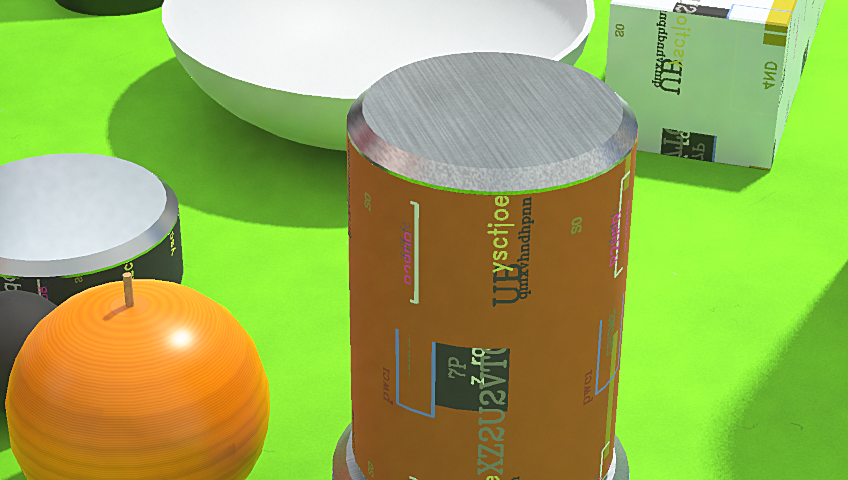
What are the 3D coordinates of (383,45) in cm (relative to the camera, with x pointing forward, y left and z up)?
(81.3, 1.9, 9.0)

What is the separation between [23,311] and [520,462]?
185mm

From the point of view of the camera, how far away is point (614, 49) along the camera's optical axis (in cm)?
71.7

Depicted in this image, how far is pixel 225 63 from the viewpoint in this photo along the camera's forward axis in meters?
0.771

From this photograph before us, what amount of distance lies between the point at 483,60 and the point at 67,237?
0.651ft

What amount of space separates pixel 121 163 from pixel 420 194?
0.254 m

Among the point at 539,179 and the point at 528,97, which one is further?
the point at 528,97

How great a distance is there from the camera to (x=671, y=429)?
57.2 centimetres

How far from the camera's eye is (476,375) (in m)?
0.444

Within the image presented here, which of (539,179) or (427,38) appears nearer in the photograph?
(539,179)

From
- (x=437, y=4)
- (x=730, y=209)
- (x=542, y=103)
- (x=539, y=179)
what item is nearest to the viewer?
(x=539, y=179)

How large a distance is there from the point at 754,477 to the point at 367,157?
19.1 cm

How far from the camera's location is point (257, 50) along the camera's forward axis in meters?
0.792

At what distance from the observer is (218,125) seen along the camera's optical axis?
75.5 cm

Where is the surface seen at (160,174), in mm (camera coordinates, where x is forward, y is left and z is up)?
(717, 107, 27)

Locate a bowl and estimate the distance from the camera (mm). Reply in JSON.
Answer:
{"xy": [348, 49], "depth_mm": 810}

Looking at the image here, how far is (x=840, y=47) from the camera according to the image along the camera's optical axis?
82.8 centimetres

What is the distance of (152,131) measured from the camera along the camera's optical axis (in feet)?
2.461
